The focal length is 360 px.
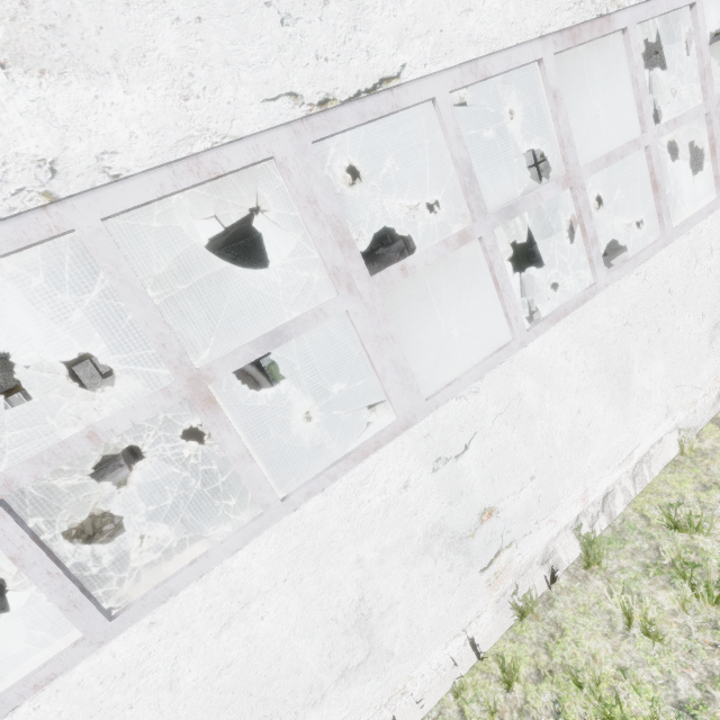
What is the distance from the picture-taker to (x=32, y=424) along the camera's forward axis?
64.2 ft

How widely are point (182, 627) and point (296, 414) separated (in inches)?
276

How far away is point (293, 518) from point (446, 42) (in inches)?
155

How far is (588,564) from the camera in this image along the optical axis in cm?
405

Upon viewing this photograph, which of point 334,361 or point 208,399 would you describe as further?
point 334,361

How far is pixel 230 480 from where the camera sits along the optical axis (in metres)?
7.52

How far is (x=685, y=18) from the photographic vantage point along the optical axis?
4.23 meters

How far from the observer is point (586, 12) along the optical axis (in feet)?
11.2

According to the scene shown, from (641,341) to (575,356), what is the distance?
1159 mm

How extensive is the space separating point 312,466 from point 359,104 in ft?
24.9

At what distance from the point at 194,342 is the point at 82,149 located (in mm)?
10053

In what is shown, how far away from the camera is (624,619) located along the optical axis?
3.54m

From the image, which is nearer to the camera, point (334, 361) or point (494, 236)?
point (494, 236)

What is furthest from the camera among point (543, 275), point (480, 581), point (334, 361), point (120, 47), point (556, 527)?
point (334, 361)

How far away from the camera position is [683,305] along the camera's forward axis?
458cm

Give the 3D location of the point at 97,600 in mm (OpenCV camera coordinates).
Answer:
(-1744, 1595, 2391)

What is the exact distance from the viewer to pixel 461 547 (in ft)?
11.5

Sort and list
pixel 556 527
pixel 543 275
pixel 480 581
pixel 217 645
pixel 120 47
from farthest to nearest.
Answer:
pixel 543 275
pixel 556 527
pixel 480 581
pixel 217 645
pixel 120 47

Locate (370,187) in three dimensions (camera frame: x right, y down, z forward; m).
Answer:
(0.65, -10.51, 21.91)

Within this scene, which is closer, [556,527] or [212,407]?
[212,407]

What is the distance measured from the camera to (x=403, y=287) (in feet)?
33.9

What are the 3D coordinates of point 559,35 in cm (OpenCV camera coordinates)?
(187, -304, 337)

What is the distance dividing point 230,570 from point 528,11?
5.22 meters
